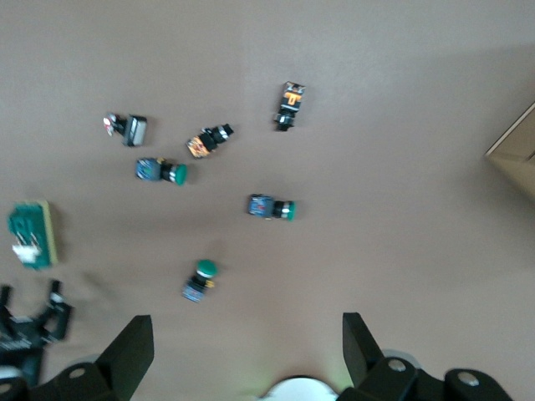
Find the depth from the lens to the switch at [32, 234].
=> It's about 55.1 cm away.
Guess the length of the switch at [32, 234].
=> 12.3 cm.
